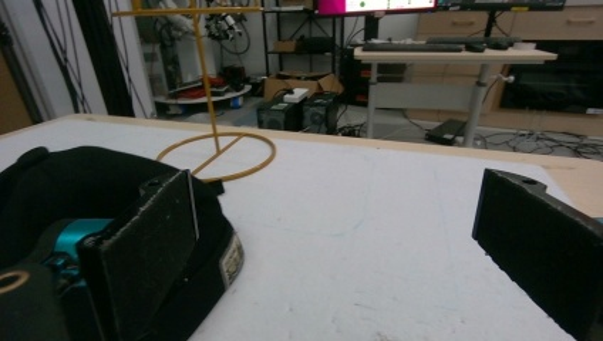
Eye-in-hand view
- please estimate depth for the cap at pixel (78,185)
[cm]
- around 17 centimeters
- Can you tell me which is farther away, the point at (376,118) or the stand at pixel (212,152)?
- the point at (376,118)
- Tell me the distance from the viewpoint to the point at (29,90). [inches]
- around 64 inches
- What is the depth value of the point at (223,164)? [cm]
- around 40 centimeters
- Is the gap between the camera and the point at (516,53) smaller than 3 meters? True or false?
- true
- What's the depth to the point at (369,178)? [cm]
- around 35 centimeters
